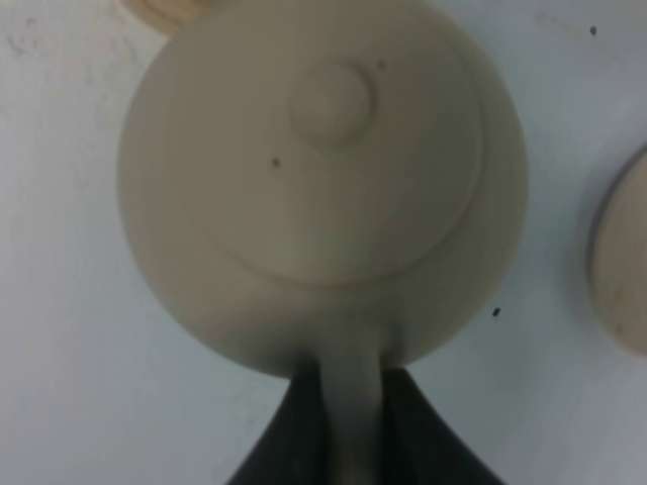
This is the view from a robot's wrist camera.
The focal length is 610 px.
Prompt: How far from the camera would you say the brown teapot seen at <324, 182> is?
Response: Looks like 8.8 inches.

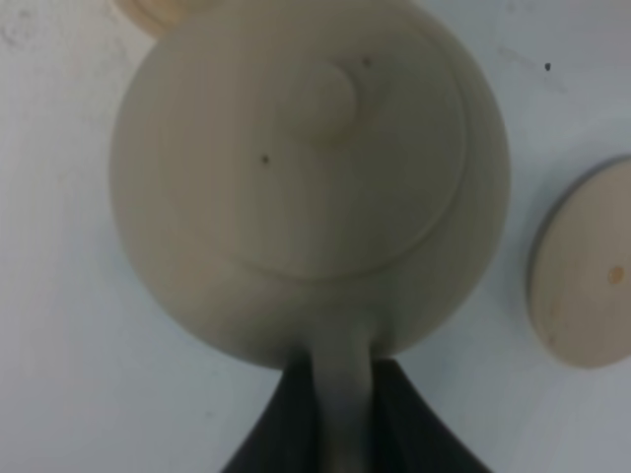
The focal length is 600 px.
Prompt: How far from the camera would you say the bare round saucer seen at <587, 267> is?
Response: Looks like 11.9 inches.

